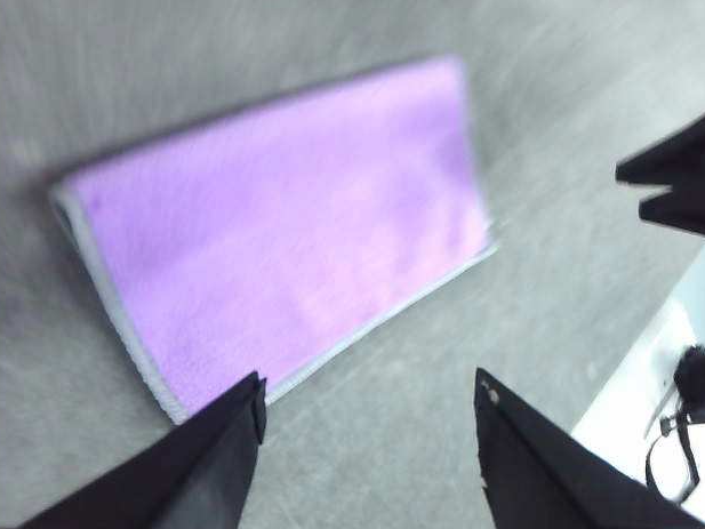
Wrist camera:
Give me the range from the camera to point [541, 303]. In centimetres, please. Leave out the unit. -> 38.7
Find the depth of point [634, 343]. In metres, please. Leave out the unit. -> 0.451
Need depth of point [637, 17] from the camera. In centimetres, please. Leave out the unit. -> 52.8
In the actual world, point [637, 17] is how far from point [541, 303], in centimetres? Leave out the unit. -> 35.1
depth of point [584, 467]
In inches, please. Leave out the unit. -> 3.3
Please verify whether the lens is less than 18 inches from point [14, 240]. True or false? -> true
